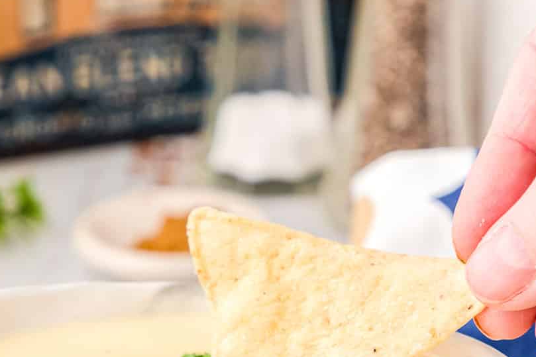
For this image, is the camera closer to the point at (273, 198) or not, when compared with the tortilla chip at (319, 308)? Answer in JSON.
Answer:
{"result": false}
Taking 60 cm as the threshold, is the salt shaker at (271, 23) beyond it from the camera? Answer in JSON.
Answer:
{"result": true}
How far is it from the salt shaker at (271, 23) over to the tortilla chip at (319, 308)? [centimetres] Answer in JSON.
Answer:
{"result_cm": 35.4}
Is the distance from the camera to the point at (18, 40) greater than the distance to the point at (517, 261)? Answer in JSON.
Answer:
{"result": true}
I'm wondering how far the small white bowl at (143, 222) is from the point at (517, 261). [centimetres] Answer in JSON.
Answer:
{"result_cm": 30.3}
